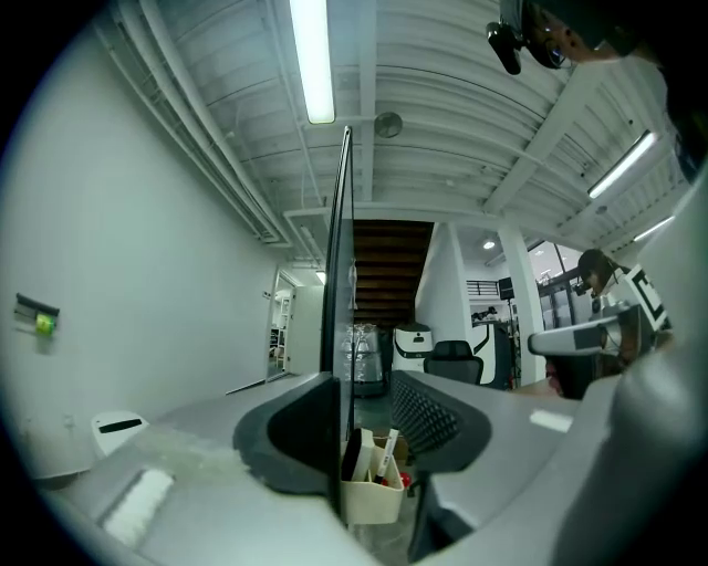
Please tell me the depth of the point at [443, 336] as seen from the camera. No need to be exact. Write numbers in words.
Two hundred two centimetres.

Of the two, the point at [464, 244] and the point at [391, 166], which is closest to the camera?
The point at [391, 166].

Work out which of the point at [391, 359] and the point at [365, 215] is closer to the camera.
The point at [365, 215].

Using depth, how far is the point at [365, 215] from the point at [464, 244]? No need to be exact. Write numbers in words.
Four hundred centimetres.

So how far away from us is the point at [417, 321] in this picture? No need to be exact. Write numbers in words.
Two hundred ninety-nine centimetres.

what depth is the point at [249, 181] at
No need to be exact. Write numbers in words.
One hundred thirty-three centimetres.

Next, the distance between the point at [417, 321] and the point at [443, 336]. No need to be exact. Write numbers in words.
Ninety-eight centimetres.

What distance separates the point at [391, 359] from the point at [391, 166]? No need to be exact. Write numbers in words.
Two hundred fifty-eight centimetres.

